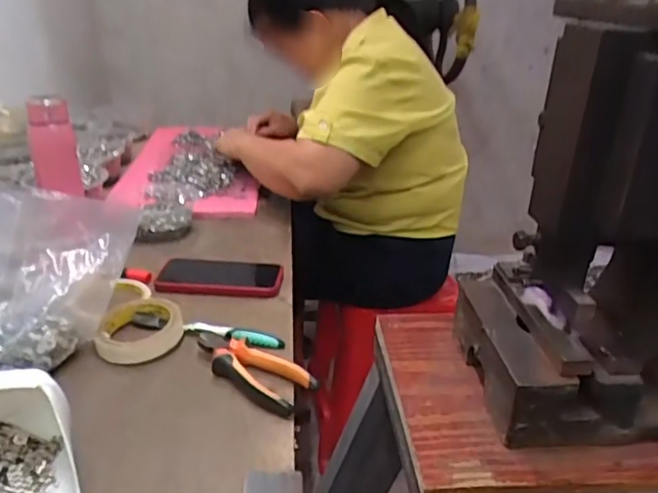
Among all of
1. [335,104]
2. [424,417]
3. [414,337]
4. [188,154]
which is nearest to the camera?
[424,417]

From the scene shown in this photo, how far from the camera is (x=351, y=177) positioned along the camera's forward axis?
1079 millimetres

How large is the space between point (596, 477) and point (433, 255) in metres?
0.749

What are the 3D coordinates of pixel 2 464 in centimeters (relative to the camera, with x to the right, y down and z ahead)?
(-26.5, 17.7, 47.1)

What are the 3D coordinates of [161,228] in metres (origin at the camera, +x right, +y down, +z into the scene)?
(-0.264, -0.028, 0.912)

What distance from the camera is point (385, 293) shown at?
132.4 centimetres

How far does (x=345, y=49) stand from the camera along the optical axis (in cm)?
114.1

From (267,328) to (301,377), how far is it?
153 mm

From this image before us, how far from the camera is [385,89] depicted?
1.087 meters

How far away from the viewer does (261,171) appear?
105.6cm

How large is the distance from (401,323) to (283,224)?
0.307 metres

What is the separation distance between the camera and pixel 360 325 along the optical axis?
1.680 metres

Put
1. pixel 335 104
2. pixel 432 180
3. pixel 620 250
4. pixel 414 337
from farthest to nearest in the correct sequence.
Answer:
pixel 432 180
pixel 335 104
pixel 414 337
pixel 620 250

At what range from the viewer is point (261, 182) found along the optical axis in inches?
42.41

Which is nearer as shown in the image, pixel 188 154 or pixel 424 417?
pixel 424 417

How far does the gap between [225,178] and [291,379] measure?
0.616 metres

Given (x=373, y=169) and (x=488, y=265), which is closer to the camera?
(x=373, y=169)

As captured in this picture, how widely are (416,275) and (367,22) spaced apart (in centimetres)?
54.0

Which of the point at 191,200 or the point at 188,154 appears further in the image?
the point at 188,154

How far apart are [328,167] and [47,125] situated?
453 mm

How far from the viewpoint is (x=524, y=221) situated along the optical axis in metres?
2.593

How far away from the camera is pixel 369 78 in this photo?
3.511 ft

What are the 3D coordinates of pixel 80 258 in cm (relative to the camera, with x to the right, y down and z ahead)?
(-27.0, 1.3, 63.1)
